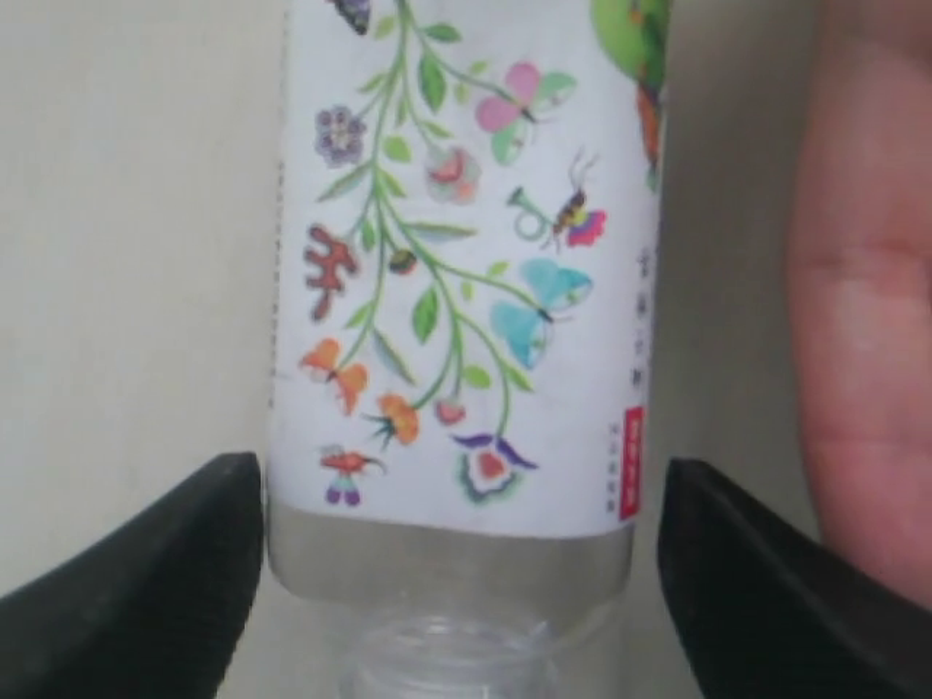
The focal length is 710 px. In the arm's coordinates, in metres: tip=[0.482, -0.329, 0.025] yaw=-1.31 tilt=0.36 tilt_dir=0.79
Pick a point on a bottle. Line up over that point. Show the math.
Bottle: at (466, 277)
Spot straight below the gripper: (473, 508)
Gap right in the image ≈ 0.002 m
Gap up in the image ≈ 0.039 m
Image right, in the arm's axes = (cos(yaw), sin(yaw)) = (cos(-1.31), sin(-1.31)) = (0.258, -0.966)
Image up, in the arm's axes = (-sin(yaw), cos(yaw)) = (0.966, 0.258)
Move = gap right × image right + gap up × image up = 0.002 × (0.258, -0.966) + 0.039 × (0.966, 0.258) = (0.038, 0.008) m
Target = tip + move = (0.482, -0.329) + (0.038, 0.008) = (0.520, -0.321) m
Length of the move = √(0.038² + 0.008²) = 0.039 m
Lined up already (within 0.02 m)? 0.039 ≥ 0.02, so no
